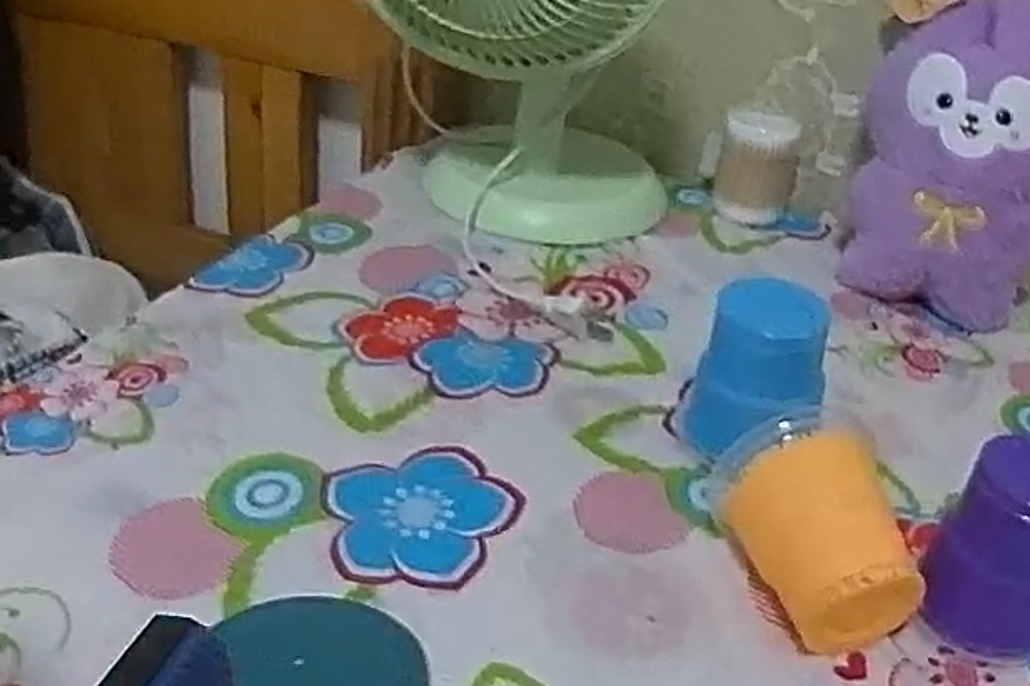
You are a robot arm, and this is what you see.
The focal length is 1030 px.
Query: Which half of the photo would you search to find the purple plush toy, right or left?
Result: Right.
Query: If a slot were cut just big enough for the purple cup at (1002,551) to pass through lying flat, could the purple plush toy also pass through it?
Result: No.
Query: Would someone be mistaken to describe the purple cup at (1002,551) as bigger than the purple plush toy?
Result: Yes.
Query: Turning the camera which way, left or right, would succeed in moving the blue cup at (762,363) toward the centre of the frame?
Result: Right.
Query: If you moved straight from the lens to each object at the same pace, which trip, to the purple plush toy or the orange cup at (808,514), would be quicker?
Result: The orange cup.
Query: To pass between the orange cup at (808,514) and the purple plush toy without going around either, which side of the orange cup at (808,514) should the fingers skim past, left or right?
Result: Right.
